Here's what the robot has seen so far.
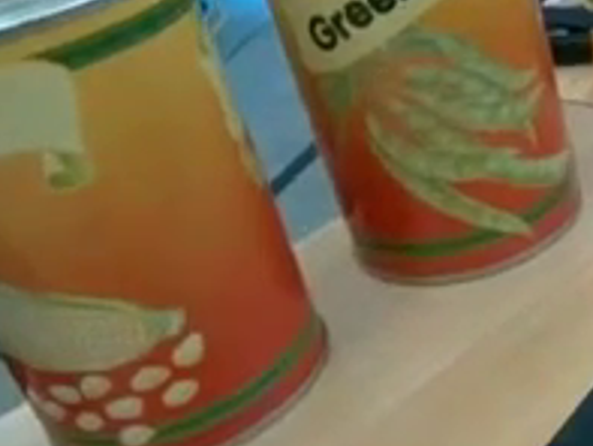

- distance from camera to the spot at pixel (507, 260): 247 mm
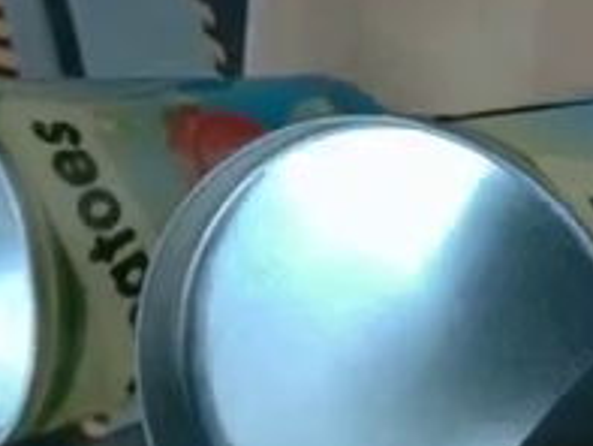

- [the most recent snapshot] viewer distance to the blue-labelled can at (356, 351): 132 mm
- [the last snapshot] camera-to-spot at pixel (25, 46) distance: 2116 mm
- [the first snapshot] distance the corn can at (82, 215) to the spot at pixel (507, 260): 105 mm
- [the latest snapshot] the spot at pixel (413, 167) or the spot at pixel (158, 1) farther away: the spot at pixel (158, 1)
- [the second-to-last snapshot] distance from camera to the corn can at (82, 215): 197 mm
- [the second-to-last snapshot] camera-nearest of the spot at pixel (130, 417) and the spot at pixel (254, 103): the spot at pixel (130, 417)
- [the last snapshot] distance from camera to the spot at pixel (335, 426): 135 mm
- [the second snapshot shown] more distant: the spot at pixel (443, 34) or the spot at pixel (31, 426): the spot at pixel (443, 34)
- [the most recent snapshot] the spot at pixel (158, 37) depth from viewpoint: 1838 mm
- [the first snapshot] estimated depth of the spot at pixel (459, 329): 234 mm
